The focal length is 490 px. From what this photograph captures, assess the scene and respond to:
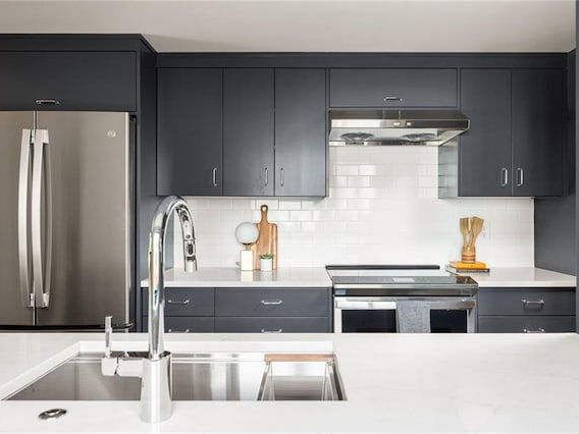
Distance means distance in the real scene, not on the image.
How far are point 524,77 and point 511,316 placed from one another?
1.53 m

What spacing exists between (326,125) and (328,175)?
331mm

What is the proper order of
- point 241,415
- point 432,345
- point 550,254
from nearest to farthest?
1. point 241,415
2. point 432,345
3. point 550,254

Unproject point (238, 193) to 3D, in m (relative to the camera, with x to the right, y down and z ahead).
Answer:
(-0.33, -0.16, 3.21)

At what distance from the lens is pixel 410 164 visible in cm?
351

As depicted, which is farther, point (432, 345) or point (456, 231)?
point (456, 231)

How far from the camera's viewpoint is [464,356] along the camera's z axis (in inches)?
50.7

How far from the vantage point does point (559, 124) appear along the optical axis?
3.15 metres

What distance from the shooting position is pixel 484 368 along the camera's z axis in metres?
1.18

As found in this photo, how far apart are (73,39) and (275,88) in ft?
4.01

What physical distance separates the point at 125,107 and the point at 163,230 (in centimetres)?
222

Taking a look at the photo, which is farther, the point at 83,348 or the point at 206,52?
the point at 206,52

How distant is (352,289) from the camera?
2850 millimetres

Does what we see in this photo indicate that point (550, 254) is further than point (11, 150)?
Yes

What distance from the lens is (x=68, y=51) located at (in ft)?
9.58

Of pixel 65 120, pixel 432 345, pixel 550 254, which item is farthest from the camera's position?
pixel 550 254

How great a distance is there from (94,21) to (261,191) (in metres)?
1.35

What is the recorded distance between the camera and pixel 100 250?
276cm

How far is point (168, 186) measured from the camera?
3210mm

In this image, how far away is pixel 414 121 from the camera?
2.94m

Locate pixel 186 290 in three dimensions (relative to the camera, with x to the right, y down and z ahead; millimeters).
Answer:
(-609, 435, 2911)

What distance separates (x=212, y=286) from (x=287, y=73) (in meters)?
1.44

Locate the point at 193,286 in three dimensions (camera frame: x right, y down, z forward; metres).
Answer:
(-0.57, 0.41, 2.90)
